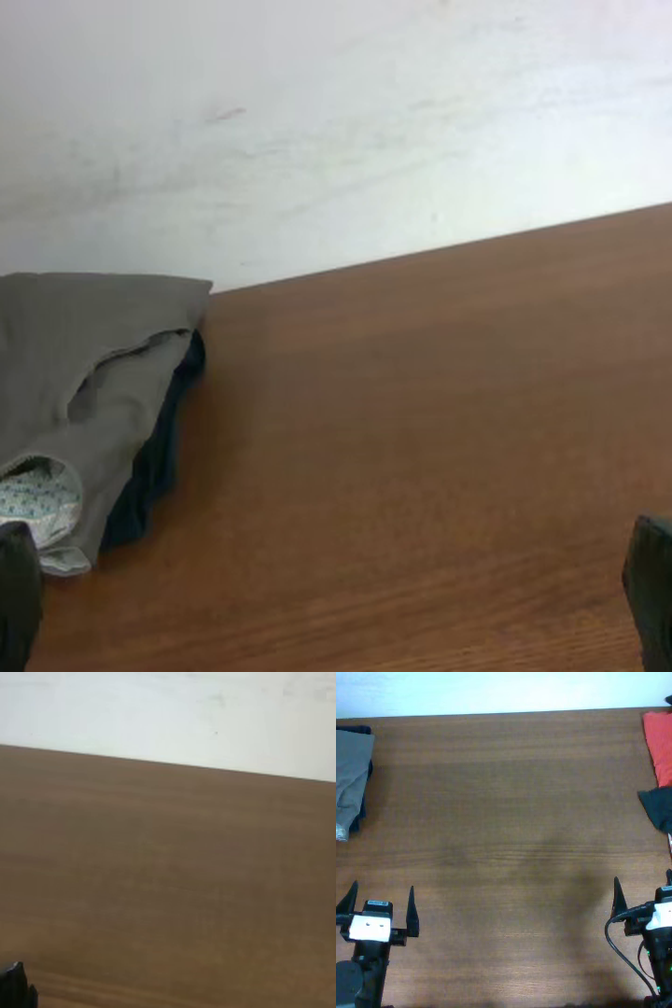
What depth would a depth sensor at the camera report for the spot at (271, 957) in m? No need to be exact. Roughly 0.32 m
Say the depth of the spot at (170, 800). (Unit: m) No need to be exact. Roughly 0.54 m
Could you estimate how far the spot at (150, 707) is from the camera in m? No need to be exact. Roughly 0.60 m
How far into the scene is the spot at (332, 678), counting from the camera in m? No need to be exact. Roughly 0.52 m
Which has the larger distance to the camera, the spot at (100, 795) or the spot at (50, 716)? The spot at (50, 716)
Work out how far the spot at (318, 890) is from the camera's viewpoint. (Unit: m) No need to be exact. Roughly 0.39 m
